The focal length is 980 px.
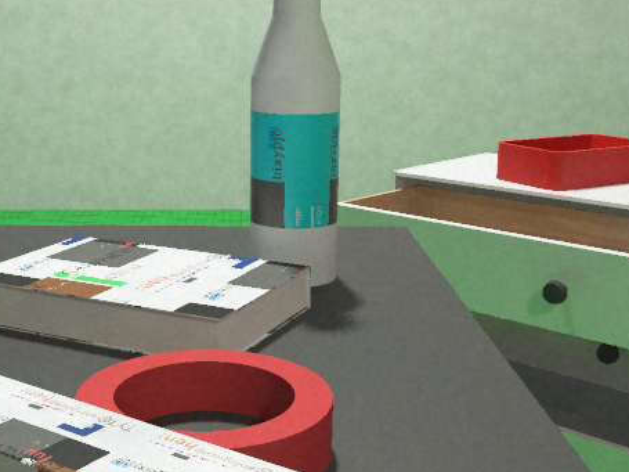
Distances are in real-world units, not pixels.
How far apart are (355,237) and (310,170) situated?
17.2 cm

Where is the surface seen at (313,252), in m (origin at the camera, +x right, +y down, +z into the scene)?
(-0.001, 0.011, 0.653)

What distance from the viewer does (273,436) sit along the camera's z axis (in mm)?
372

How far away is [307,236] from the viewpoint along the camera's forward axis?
649 millimetres

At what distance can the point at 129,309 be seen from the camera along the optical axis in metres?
0.52

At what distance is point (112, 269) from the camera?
1.927 feet

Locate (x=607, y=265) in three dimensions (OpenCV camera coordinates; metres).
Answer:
(0.326, 0.032, 1.124)

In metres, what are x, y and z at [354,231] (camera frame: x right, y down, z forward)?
(0.033, -0.003, 0.820)

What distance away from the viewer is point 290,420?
38.7 centimetres

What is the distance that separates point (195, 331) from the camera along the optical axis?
508mm

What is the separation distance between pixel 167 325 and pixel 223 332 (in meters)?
0.03

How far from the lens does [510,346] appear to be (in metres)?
1.41

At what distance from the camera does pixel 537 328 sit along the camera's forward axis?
1.38 meters

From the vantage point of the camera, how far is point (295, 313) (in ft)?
1.96
